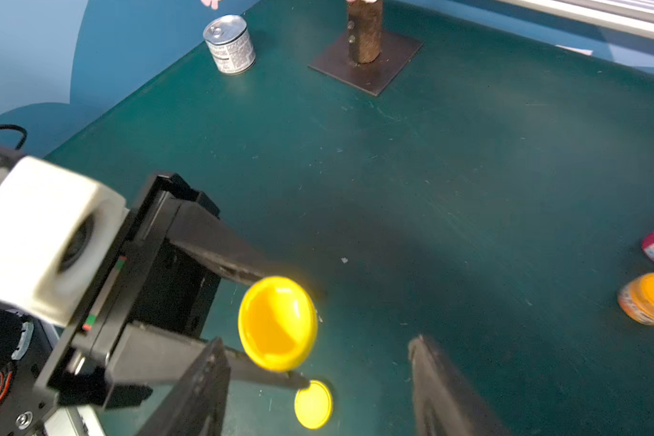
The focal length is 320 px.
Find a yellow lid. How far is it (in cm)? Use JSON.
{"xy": [314, 400], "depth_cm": 28.6}
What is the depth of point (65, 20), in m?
0.497
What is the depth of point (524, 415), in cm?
26.7
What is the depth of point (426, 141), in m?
0.440
